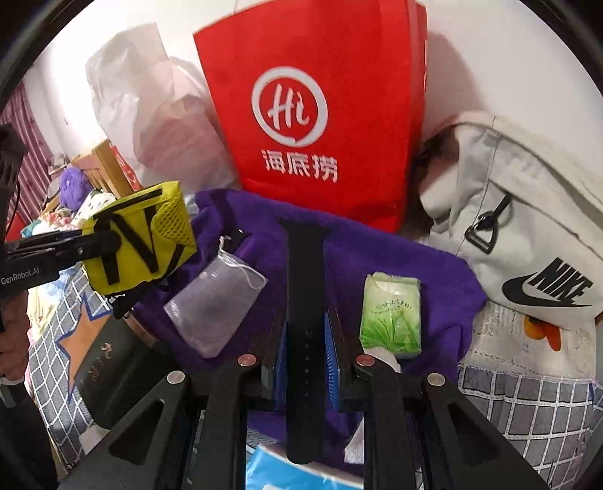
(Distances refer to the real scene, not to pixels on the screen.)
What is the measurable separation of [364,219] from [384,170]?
66mm

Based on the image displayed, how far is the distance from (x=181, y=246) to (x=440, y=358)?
21.7 cm

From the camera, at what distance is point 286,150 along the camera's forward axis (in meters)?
0.23

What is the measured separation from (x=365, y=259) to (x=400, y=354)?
11.2cm

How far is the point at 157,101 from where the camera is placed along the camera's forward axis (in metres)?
0.20

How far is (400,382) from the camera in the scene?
0.226 feet

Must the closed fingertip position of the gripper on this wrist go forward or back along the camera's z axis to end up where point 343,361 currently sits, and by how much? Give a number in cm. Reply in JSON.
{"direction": "back", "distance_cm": 5.2}

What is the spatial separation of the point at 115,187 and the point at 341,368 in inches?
38.80

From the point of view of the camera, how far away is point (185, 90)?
0.829 ft

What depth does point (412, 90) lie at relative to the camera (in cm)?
13.5

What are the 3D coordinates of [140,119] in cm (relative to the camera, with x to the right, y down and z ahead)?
(-20.9, -17.2, 19.8)

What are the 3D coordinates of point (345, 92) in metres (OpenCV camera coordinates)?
(0.032, -0.133, 0.153)

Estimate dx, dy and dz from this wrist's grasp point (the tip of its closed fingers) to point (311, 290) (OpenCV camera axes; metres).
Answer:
(0.002, -0.019, -0.012)

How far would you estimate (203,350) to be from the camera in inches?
7.73

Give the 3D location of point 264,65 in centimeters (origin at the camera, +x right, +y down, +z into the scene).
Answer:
(-3.9, -17.6, 15.9)

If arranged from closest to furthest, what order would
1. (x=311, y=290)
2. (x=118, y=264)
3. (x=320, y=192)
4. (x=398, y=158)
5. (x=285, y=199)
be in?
(x=311, y=290)
(x=118, y=264)
(x=398, y=158)
(x=320, y=192)
(x=285, y=199)

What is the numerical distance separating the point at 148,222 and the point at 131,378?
0.14 metres

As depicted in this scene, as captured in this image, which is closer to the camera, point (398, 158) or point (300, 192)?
point (398, 158)

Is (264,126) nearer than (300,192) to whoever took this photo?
Yes

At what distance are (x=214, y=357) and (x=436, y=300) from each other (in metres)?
0.21

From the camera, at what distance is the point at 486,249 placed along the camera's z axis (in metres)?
0.17

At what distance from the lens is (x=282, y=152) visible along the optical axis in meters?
0.23

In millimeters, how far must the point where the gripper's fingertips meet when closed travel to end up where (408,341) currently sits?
94

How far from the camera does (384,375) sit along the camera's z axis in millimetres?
68

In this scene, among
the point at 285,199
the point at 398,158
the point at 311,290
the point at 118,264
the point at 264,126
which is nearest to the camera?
the point at 311,290

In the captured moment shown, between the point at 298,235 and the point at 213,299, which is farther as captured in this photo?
the point at 213,299

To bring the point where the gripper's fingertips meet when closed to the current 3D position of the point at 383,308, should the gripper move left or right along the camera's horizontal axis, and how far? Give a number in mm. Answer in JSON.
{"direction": "right", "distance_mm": 64}
